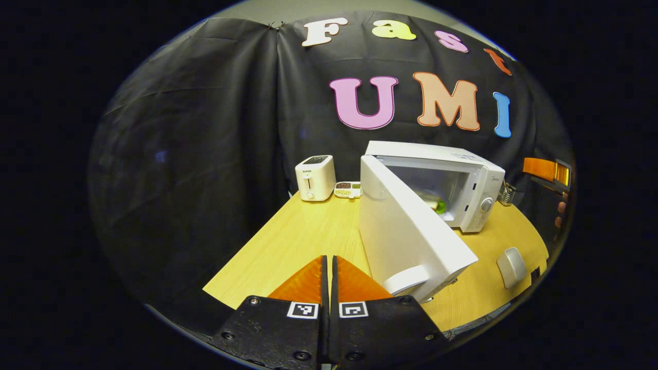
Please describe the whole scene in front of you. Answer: Through a round fisheye view, I see a light wood table holding a white microwave with its door swung open and a white toaster to its left. Behind them hangs a black cloth with colorful letters spelling "Fast UMI". My black gripper with orange fingertips is at the bottom of the view.
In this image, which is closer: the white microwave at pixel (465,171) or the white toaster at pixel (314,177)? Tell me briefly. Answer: Should be the white microwave.
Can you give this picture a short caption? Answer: A gripper faces an open white microwave on a wooden table beneath colorful letters.
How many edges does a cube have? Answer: Twelve edges.
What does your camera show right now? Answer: My camera shows a light wood table with a white microwave, its door open, and a white toaster, in front of a black curtain with colorful letters on it.
